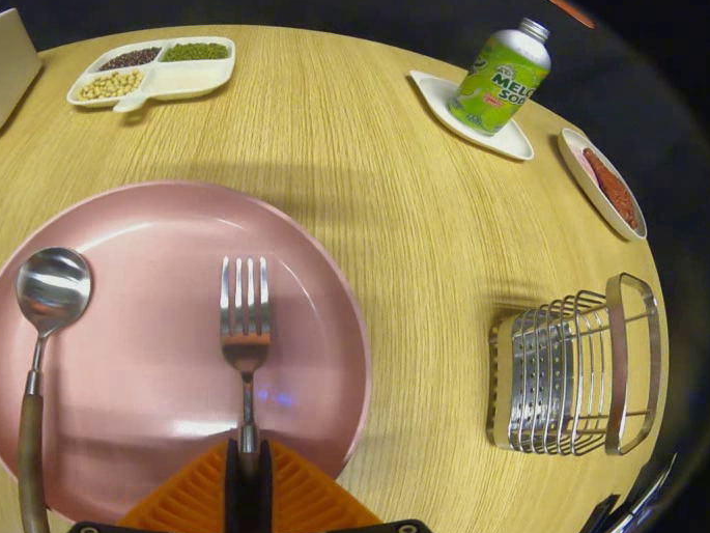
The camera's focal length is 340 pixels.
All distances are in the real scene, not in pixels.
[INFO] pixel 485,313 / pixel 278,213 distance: 0.154 metres
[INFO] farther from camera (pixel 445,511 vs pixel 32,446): pixel 445,511
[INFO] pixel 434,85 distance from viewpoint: 0.343 metres
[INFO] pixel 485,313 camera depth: 0.221 metres
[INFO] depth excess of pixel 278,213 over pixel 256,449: 0.052 metres
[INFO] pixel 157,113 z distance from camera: 0.222 metres
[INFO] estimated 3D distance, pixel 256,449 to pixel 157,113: 0.287 metres
